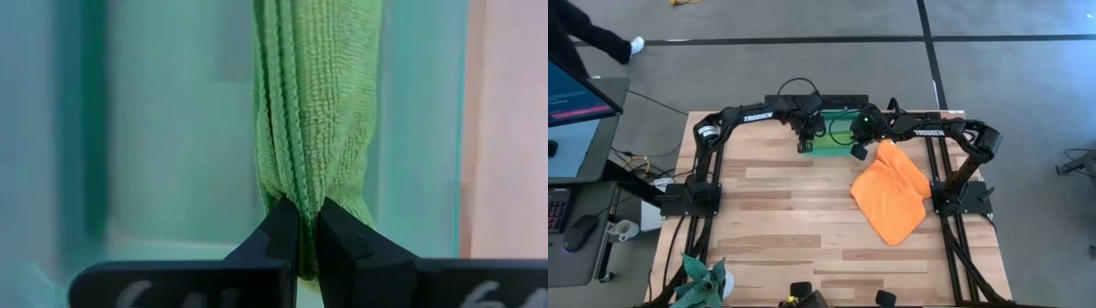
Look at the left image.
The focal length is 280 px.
Estimate how far from the lens the green roll at <301, 201> is. ~9.3 cm
what depth is the surface at <150, 149> at ~16.2 cm
Is the gap between the camera and the basket floor at <171, 128> smaller than 11 cm? no
distance from camera to the surface at <366, 252>? ~6.1 cm
